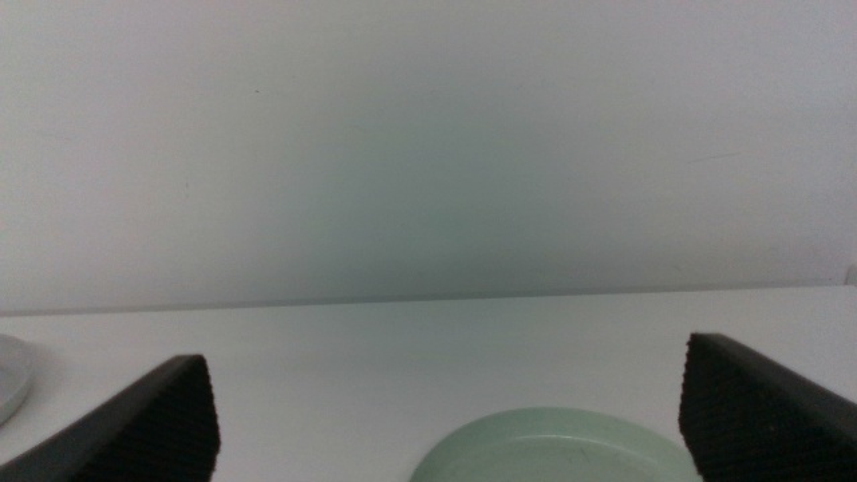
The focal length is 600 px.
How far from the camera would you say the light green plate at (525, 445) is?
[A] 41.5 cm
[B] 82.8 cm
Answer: A
